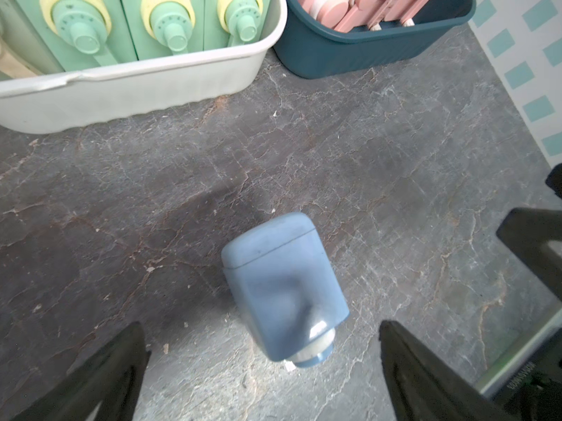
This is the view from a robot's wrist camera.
[request] how far to the teal bin at (318,51) from gripper tips in each direction
1) 0.053 m right, then 0.107 m down, then 0.184 m forward 2) 0.053 m right, then 0.107 m up, then 0.184 m forward 3) 0.053 m left, then 0.107 m up, then 0.184 m forward 4) 0.053 m left, then 0.107 m down, then 0.184 m forward
[reply] 2)
[request] Work out where to send the fingers, relative to themselves, to reach the white tub at (53,102).
1) 0.127 m left, then 0.075 m up, then 0.094 m forward 2) 0.127 m left, then 0.075 m down, then 0.094 m forward 3) 0.127 m right, then 0.075 m down, then 0.094 m forward 4) 0.127 m right, then 0.075 m up, then 0.094 m forward
[reply] 1)
